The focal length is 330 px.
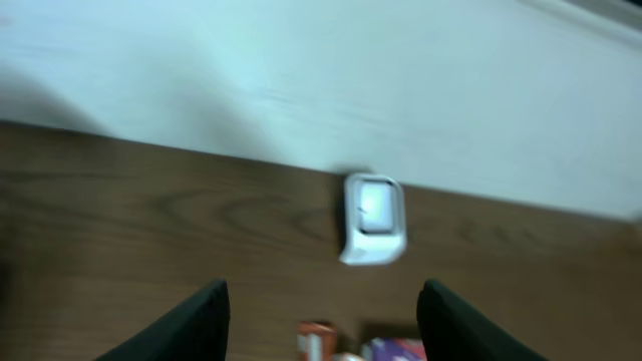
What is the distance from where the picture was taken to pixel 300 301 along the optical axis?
45.7 cm

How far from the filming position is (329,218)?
544 mm

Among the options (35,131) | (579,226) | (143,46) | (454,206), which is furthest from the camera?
(579,226)

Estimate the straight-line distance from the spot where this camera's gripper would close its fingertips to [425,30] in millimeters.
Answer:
351

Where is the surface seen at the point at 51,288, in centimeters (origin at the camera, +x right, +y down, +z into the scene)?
(-31.5, 12.4, 37.3)

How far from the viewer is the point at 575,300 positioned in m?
0.623

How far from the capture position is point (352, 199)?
482mm

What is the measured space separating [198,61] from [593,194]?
0.805m

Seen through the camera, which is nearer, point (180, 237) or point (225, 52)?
point (225, 52)

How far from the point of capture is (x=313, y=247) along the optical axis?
1.664 feet

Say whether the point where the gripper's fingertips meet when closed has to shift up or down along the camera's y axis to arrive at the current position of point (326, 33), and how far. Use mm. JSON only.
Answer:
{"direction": "up", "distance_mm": 197}

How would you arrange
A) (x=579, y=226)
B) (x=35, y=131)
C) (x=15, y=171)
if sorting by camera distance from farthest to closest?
(x=579, y=226) > (x=35, y=131) > (x=15, y=171)

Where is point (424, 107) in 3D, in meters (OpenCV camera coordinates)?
(0.142, -0.103, 0.458)

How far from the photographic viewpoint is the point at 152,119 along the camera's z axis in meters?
0.462

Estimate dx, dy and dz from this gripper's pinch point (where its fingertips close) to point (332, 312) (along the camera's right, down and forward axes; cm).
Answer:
(1.4, 15.3, 36.8)

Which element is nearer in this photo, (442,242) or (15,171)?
(15,171)

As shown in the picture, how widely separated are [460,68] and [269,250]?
358 millimetres

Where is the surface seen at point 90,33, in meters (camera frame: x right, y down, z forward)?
(-0.255, -0.161, 0.352)

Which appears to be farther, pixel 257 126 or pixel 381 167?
pixel 381 167

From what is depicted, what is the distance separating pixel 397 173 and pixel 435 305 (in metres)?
0.528

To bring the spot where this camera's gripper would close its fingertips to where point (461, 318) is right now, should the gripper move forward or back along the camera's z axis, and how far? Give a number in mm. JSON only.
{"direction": "back", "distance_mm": 27}

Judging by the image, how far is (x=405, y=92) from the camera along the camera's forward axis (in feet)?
1.421

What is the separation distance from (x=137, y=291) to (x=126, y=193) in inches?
5.58

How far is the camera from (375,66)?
39.8cm

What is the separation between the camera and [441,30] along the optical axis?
360 mm

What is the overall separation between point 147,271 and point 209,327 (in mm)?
398

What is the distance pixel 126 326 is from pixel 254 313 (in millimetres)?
148
